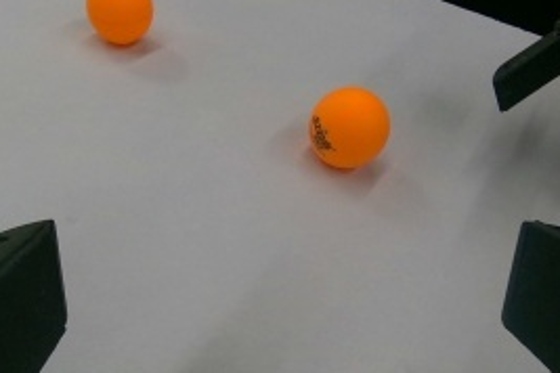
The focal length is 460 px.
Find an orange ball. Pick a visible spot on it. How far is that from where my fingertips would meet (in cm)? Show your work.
Where the fingertips would meet: at (275, 238), depth ≈ 11.2 cm
Orange ball: at (351, 114), depth ≈ 21.4 cm
Ahead = object depth - fingertip depth = 21.4 - 11.2 = 10.2 cm
Right of the fingertips ≈ 4.5 cm
Down from the fingertips ≈ -5.7 cm
Total distance = sqrt(ahead^2 + right^2 + down^2) = sqrt(10.2^2 + 4.5^2 + (-5.7)^2) = 12.5 cm
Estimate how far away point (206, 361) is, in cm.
16.1
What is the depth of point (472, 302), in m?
0.195
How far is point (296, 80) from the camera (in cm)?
29.2
